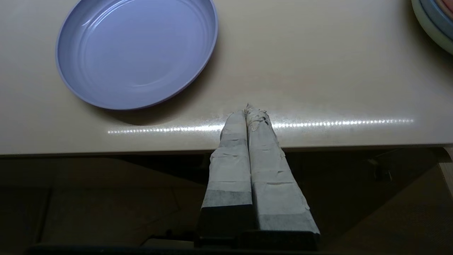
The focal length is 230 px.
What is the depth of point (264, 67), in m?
0.27
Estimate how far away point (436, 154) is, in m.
0.26
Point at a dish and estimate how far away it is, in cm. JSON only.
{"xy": [136, 53], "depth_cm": 28.6}
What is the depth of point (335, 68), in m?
0.26
